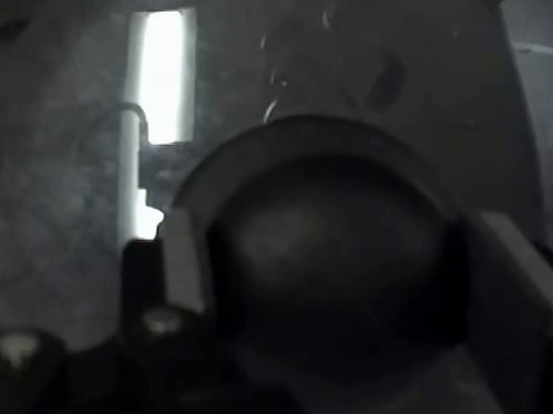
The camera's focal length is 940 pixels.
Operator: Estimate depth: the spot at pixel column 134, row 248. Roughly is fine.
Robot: 16 cm.
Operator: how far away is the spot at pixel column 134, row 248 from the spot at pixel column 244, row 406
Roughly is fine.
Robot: 6 cm.
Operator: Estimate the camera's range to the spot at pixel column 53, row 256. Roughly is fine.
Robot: 20 cm.
